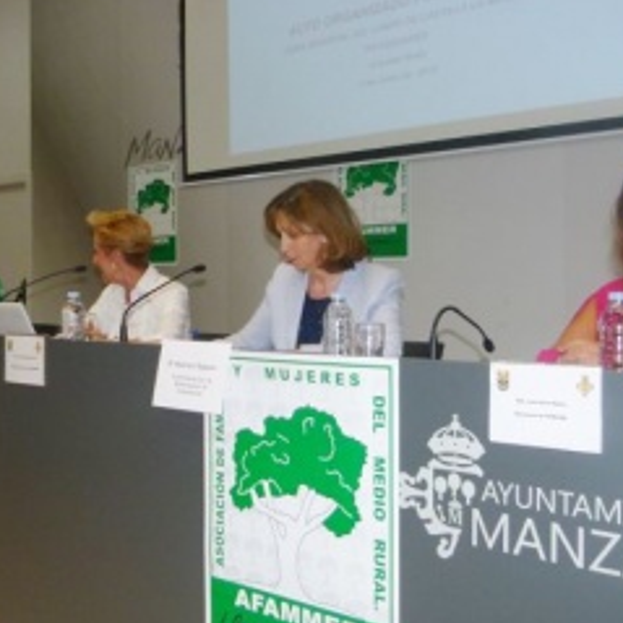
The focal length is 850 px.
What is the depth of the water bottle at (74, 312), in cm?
176.6
